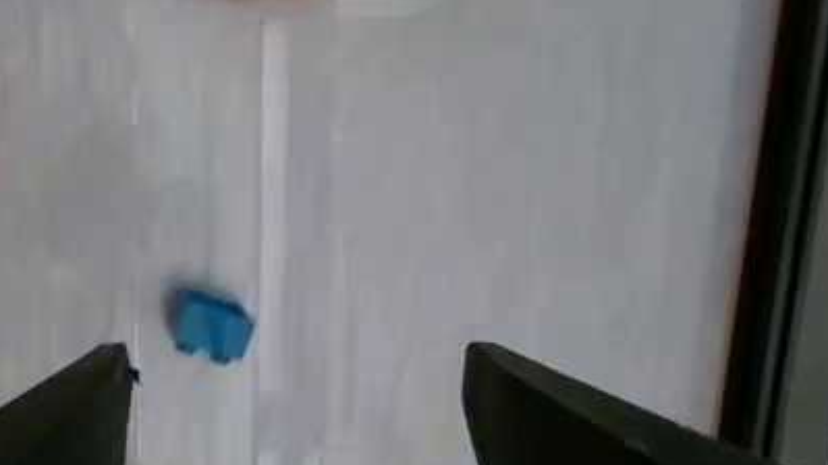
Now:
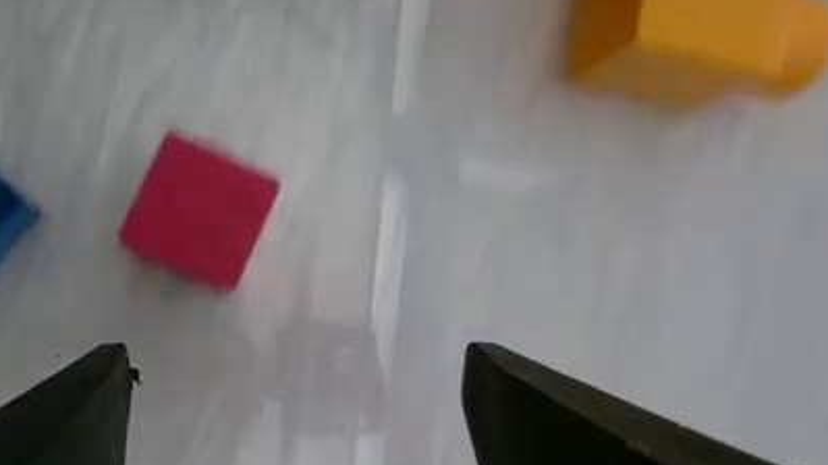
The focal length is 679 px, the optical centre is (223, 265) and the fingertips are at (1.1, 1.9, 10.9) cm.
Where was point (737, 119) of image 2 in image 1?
out of view
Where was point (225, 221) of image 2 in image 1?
out of view
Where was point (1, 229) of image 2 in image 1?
out of view
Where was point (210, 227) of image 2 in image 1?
out of view
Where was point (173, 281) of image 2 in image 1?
out of view
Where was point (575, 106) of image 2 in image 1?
out of view
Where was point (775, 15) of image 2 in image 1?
out of view
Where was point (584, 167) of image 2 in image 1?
[200, 31]
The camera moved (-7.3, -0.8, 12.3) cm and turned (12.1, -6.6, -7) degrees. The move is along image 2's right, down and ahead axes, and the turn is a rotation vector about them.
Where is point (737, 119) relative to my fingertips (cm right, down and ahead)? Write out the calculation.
Same point in image 1: out of view, so can't triangulate
Depth ≈ 20.5 cm
Right of the camera ≈ 15.7 cm
Down from the camera ≈ -4.5 cm
From the fingertips = (right, down, depth) - fingertips = (15.7, -4.5, 20.5) - (1.1, 1.9, 10.9) = (14.6, -6.4, 9.6) cm
Between the fingers? no
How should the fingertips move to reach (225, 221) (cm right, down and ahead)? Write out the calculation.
Same point in image 1: out of view, so can't triangulate
Depth ≈ 15.8 cm
Right of the camera = (x - centre x) · depth / focal length = (225 - 223) · 15.8 / 679 = 0.0 cm
Down from the camera = (y - centre y) · depth / focal length = (221 - 265) · 15.8 / 679 = -1.0 cm
From the fingertips = (right, down, depth) - fingertips = (0.0, -1.0, 15.8) - (1.1, 1.9, 10.9) = (-1.1, -2.9, 4.9) cm
Between the fingers? no
